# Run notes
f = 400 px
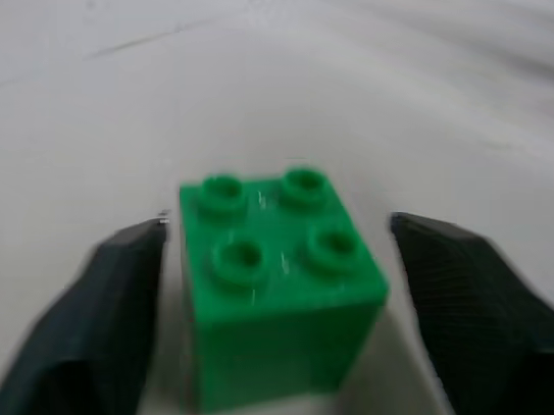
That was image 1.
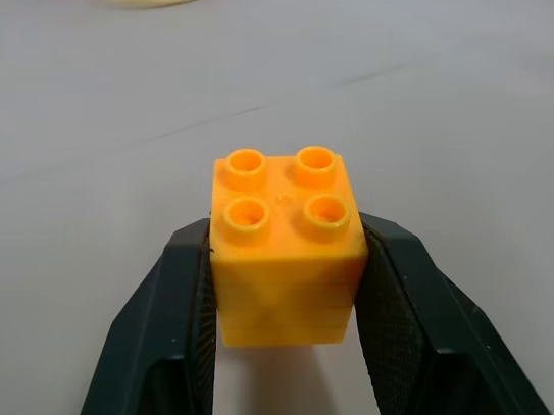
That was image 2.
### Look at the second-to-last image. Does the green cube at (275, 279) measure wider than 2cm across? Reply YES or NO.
YES

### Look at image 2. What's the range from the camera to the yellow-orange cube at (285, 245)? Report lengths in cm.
7.8cm

